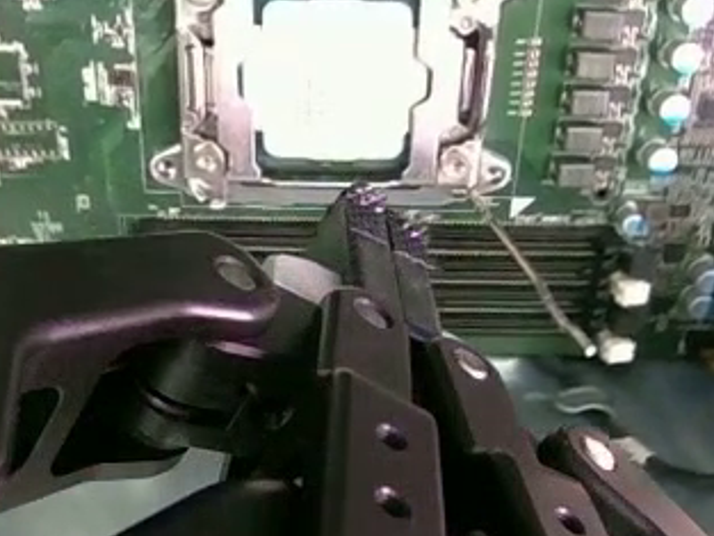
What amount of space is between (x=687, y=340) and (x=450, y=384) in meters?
0.202

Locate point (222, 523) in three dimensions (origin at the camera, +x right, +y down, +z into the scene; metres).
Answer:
(-0.012, 0.023, 0.079)

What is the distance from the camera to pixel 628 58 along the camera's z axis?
24.9cm

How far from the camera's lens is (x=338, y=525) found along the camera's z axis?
0.245 ft

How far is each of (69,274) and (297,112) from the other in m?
0.157

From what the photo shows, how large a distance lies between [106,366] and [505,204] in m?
0.190

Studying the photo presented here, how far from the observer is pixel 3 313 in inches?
3.28

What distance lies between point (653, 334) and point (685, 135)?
66 millimetres

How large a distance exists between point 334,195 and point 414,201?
0.077 feet

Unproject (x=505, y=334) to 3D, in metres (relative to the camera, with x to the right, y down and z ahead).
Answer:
(0.046, 0.021, 0.289)

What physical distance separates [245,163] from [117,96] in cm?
3.9

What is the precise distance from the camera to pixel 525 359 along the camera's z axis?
296mm

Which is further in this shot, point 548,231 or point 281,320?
point 548,231

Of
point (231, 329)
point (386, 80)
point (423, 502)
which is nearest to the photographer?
point (423, 502)

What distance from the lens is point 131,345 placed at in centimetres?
9.6

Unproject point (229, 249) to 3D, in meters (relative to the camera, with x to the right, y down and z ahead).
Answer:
(-0.016, -0.002, 0.115)

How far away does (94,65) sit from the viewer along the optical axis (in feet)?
0.800

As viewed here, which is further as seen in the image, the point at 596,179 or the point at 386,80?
the point at 596,179

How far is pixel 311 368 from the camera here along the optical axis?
4.21 inches

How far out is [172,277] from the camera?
0.103 meters

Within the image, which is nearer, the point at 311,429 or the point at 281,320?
the point at 311,429

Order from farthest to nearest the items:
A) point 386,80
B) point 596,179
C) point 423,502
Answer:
point 596,179, point 386,80, point 423,502

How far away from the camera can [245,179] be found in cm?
25.5
